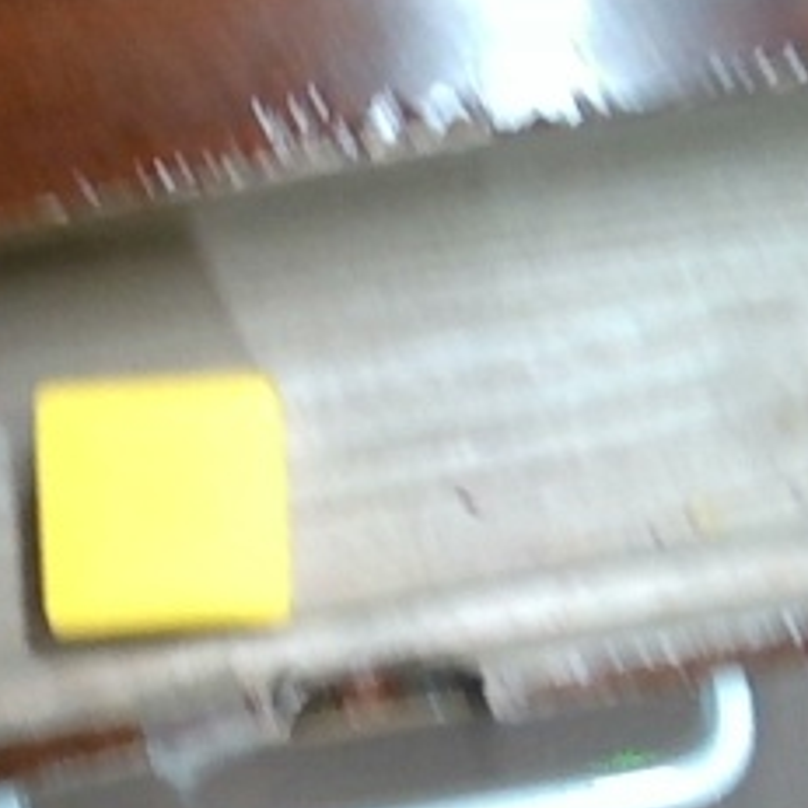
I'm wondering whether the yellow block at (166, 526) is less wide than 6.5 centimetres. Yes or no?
Yes
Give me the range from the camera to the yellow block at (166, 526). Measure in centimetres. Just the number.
26.8
